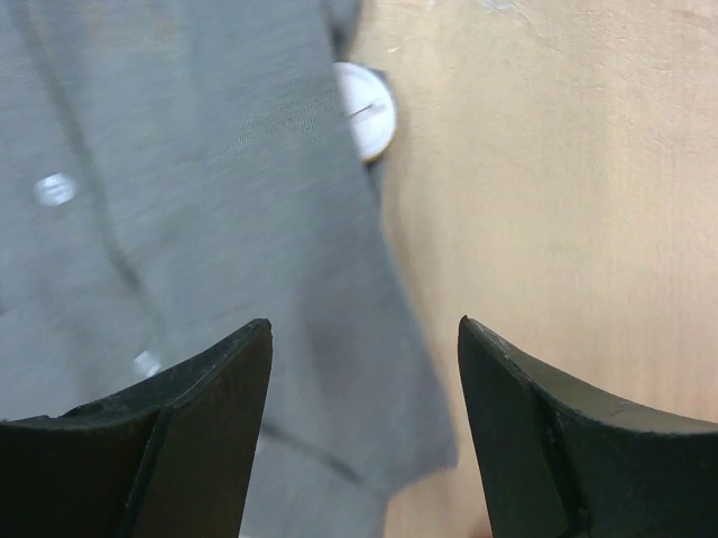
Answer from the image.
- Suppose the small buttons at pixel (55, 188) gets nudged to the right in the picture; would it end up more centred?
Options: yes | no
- yes
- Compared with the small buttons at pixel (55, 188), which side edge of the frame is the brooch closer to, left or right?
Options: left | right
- right
